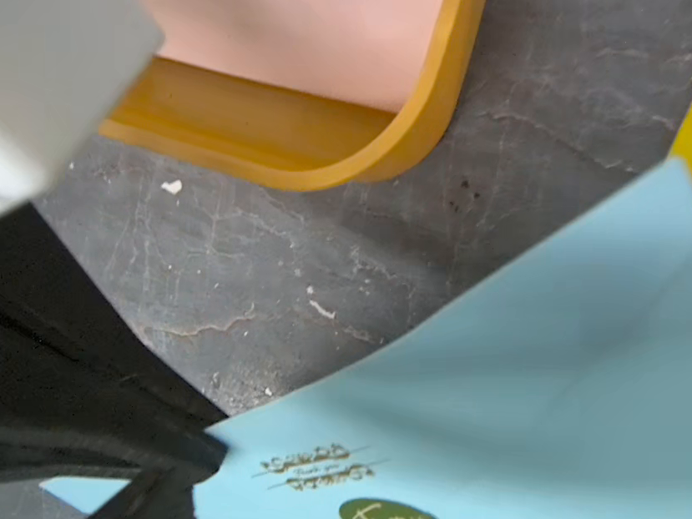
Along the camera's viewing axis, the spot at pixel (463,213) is 23.0 cm out.
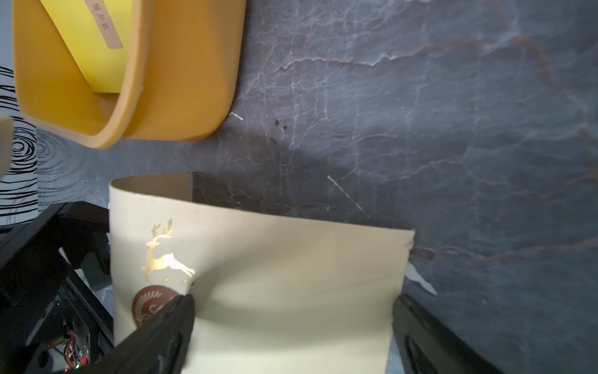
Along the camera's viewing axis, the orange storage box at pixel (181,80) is 10.8 cm out.
